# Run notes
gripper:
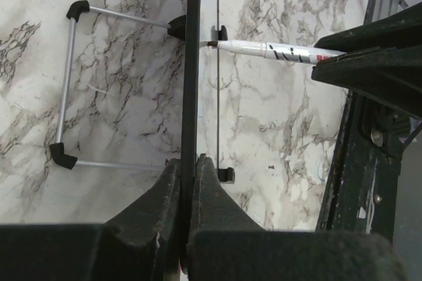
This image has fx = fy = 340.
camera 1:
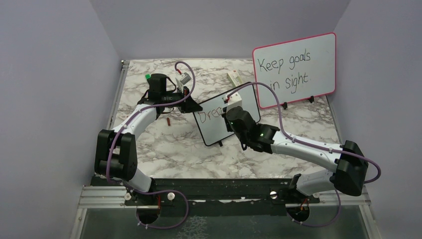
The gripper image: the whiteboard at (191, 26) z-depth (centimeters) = 14
